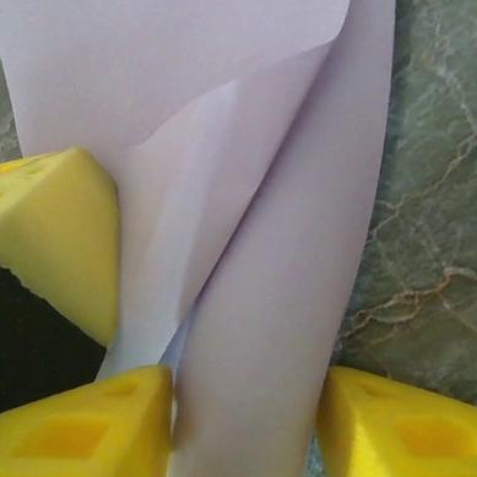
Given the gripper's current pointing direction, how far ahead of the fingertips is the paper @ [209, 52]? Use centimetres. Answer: 3.0
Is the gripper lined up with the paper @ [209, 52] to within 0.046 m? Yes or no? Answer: No
